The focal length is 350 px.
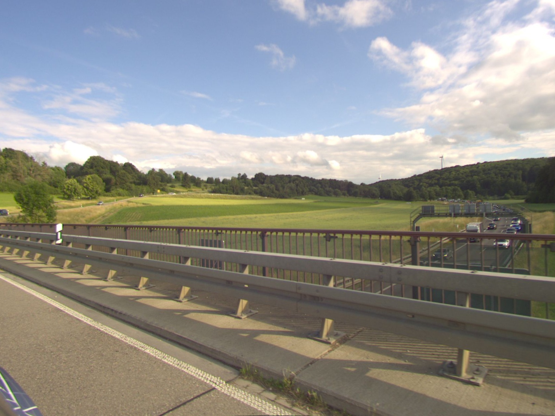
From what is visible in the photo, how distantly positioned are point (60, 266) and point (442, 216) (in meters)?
49.0

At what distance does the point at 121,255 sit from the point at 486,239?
8.18 meters

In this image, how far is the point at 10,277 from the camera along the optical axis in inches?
333

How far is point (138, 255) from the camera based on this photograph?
27.0 feet

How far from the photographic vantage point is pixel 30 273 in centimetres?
832

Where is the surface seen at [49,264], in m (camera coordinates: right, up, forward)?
(-6.44, -1.54, 9.74)

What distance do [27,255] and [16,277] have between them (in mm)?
3627

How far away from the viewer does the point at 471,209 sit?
1857 inches

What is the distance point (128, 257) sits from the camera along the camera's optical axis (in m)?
8.45

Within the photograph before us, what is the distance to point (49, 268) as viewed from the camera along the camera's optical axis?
8.83 meters

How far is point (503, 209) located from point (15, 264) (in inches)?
1958

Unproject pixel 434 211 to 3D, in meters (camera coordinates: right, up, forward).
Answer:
(22.73, -0.54, 50.01)

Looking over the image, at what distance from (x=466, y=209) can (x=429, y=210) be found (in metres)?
4.72

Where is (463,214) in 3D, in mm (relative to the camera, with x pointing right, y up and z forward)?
(25169, -822, 46929)

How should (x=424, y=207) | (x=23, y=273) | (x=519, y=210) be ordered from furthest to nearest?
(x=424, y=207)
(x=519, y=210)
(x=23, y=273)

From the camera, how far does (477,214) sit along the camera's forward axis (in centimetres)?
4592

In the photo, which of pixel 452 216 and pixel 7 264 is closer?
pixel 7 264

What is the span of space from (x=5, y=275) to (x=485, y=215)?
50.0m

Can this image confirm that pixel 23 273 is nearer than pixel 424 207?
Yes

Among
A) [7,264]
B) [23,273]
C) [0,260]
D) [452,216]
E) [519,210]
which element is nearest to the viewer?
[23,273]

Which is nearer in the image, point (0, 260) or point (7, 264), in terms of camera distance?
point (7, 264)

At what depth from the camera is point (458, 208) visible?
4821cm

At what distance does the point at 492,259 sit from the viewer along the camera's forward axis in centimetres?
346
